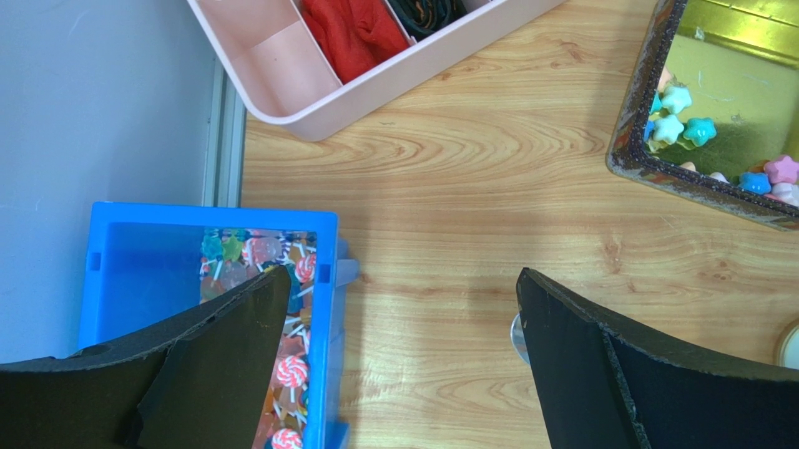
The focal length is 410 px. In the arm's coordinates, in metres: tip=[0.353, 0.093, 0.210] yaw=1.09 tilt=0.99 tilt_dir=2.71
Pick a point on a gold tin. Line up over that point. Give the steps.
Gold tin: at (750, 103)
Spot straight below the gripper: (419, 277)
Error right in the image ≈ 0.283 m
Error up in the image ≈ 0.153 m
Image right, in the arm's axes = (cos(yaw), sin(yaw)) = (cos(1.09), sin(1.09)) = (0.462, 0.887)
Image up, in the arm's axes = (-sin(yaw), cos(yaw)) = (-0.887, 0.462)
Move = error right * image right + error up * image up = 0.283 * (0.462, 0.887) + 0.153 * (-0.887, 0.462) = (-0.005, 0.322) m
Goal = tip + move = (0.353, 0.093) + (-0.005, 0.322) = (0.348, 0.415) m
Distance to move = sqrt((-0.005)^2 + 0.322^2) = 0.322 m
Already lined up (within 0.02 m)? 0.322 >= 0.02, so no
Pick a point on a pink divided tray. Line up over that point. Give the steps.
Pink divided tray: at (281, 56)
Spot straight below the gripper: (419, 277)
Error right in the image ≈ -0.126 m
Error up in the image ≈ 0.197 m
Image right, in the arm's axes = (cos(yaw), sin(yaw)) = (cos(1.09), sin(1.09)) = (0.462, 0.887)
Image up, in the arm's axes = (-sin(yaw), cos(yaw)) = (-0.887, 0.462)
Move = error right * image right + error up * image up = -0.126 * (0.462, 0.887) + 0.197 * (-0.887, 0.462) = (-0.233, -0.021) m
Goal = tip + move = (0.353, 0.093) + (-0.233, -0.021) = (0.120, 0.072) m
Distance to move = sqrt((-0.233)^2 + (-0.021)^2) = 0.234 m
Already lined up (within 0.02 m)? 0.234 >= 0.02, so no
